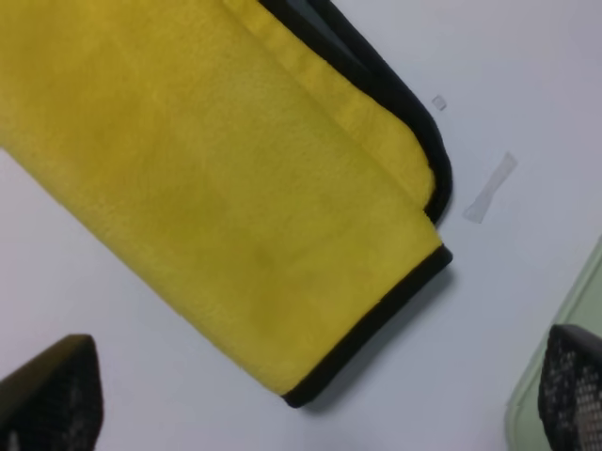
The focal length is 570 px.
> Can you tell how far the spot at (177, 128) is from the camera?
approximately 0.269 m
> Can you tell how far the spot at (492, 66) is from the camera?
approximately 0.299 m
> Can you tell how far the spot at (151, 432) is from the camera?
approximately 0.289 m
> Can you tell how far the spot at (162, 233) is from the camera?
approximately 0.261 m
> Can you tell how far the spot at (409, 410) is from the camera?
approximately 0.299 m
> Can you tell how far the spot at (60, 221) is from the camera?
approximately 0.284 m
